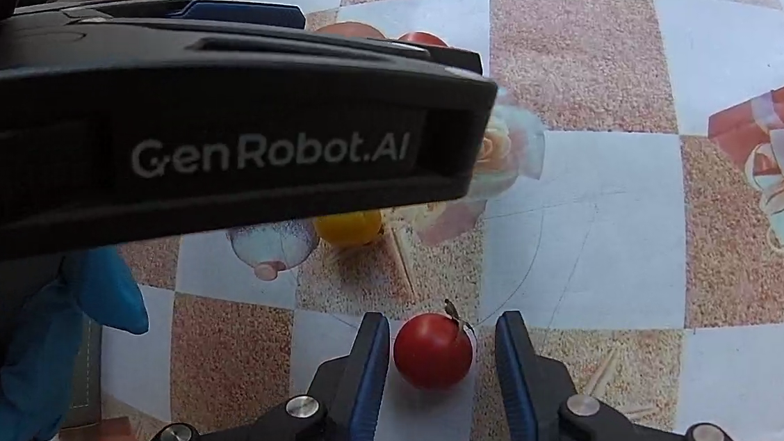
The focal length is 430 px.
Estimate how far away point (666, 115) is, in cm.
13.0
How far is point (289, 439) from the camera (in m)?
0.068
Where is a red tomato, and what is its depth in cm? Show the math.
Pixel: (433, 350)
Opposite edges: (433, 312), (433, 388)
Apparent size = 388 − 312 = 76 px
Physical size ≈ 2.2 cm
Distance from the camera = focal length × physical size ÷ apparent size = 430 × 2.2 ÷ 76 = 12.4 cm
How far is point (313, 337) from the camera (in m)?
0.142
